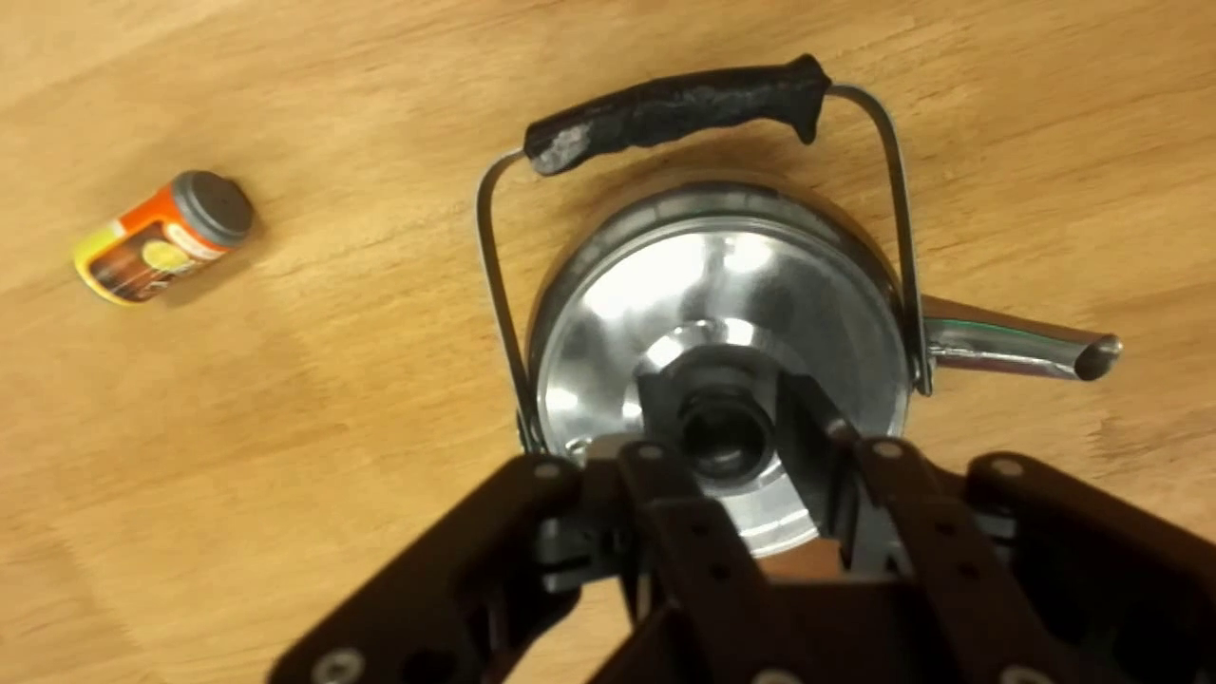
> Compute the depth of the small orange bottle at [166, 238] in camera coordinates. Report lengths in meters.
0.231 m
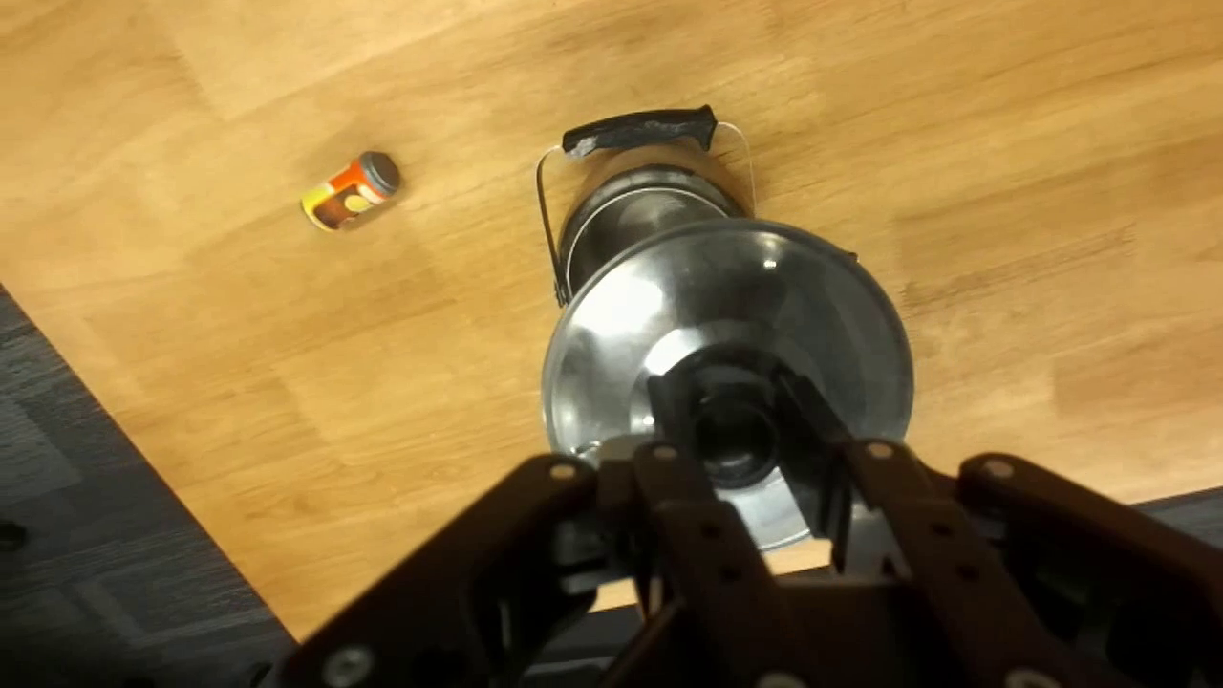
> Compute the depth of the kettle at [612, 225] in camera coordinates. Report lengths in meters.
0.355 m
